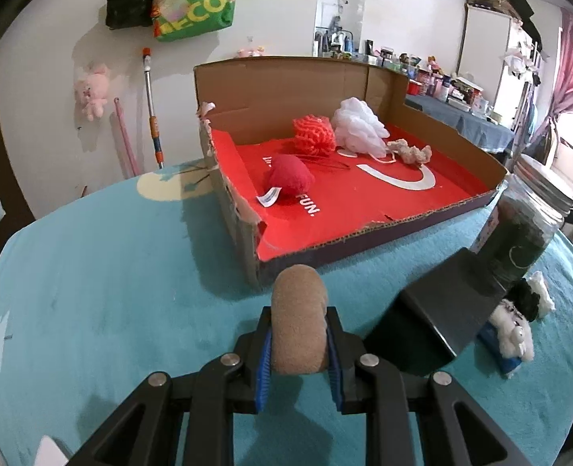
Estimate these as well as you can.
* **the point at column 446, row 107 camera range (millimetres):** 844
* **the point at column 449, row 217 vs the point at column 93, row 310 depth delta (millimetres):** 79
* **nearer of the point at column 306, row 344 and the point at column 258, row 61:** point at column 306, row 344
* **distance from the point at column 93, row 310 to the point at column 306, row 344 (millimetres):** 181
* **depth reading for the point at column 228, row 120 (millimetres):** 320
* **measured depth of the point at column 489, row 176 (millimetres):** 259
* **measured distance the point at column 446, row 107 to the point at column 258, row 61 (millimetres):** 1017
